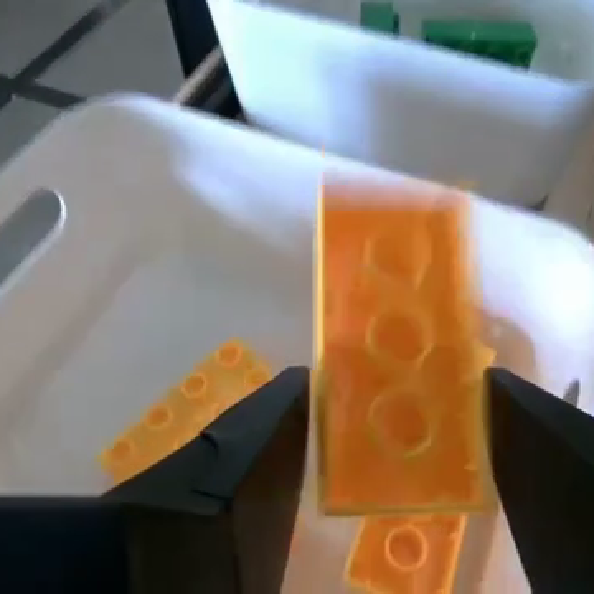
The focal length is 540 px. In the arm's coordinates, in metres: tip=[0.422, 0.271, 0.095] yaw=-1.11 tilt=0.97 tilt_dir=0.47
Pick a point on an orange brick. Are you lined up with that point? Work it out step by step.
Orange brick: at (398, 372)
Where the gripper would land if lowered straight down: (404, 395)
Error right in the image ≈ -0.002 m
Error up in the image ≈ 0.001 m
Image right, in the arm's axes = (cos(yaw), sin(yaw)) = (cos(-1.11), sin(-1.11)) = (0.445, -0.896)
Image up, in the arm's axes = (-sin(yaw), cos(yaw)) = (0.896, 0.445)
Move = error right × image right + error up × image up = -0.002 × (0.445, -0.896) + 0.001 × (0.896, 0.445) = (0.000, 0.002) m
New position = tip + move = (0.422, 0.271) + (0.000, 0.002) = (0.422, 0.273) m
Distance to move = √(0.000² + 0.002²) = 0.002 m
Lined up (within 0.02 m)? 0.002 < 0.02, so yes
